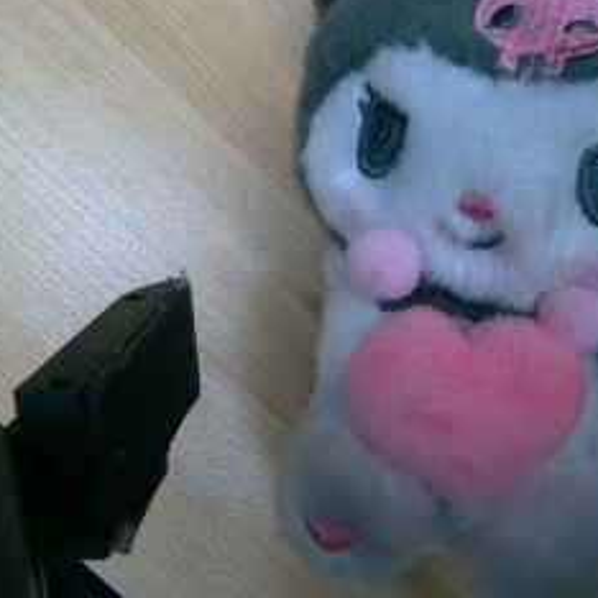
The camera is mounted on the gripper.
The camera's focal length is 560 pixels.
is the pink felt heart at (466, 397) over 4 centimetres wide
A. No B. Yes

A.

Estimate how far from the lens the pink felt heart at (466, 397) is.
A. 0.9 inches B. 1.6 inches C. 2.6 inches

C.

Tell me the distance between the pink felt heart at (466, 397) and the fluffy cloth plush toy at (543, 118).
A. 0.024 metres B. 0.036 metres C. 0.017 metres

B.

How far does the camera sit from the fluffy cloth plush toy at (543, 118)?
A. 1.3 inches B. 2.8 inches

B.

